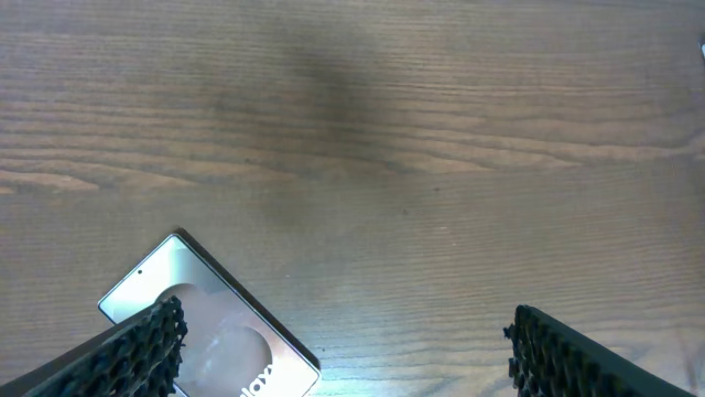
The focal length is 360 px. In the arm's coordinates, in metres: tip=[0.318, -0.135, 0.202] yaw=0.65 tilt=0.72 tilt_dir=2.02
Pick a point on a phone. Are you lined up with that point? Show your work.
Phone: pixel (246, 358)
Where the gripper would land if lowered straight down: (310, 299)
Offset right in the image: about -0.047 m
Offset up in the image: about -0.044 m
Image right, in the arm's axes = (cos(yaw), sin(yaw)) = (cos(0.65), sin(0.65)) = (0.796, 0.605)
Image up, in the arm's axes = (-sin(yaw), cos(yaw)) = (-0.605, 0.796)
Move = offset right * image right + offset up * image up = -0.047 * (0.796, 0.605) + (-0.044) * (-0.605, 0.796) = (-0.011, -0.063) m
New position = tip + move = (0.318, -0.135) + (-0.011, -0.063) = (0.307, -0.198) m
Distance to move = sqrt((-0.011)^2 + (-0.063)^2) = 0.064 m
Lined up (within 0.02 m)? 0.064 >= 0.02, so no
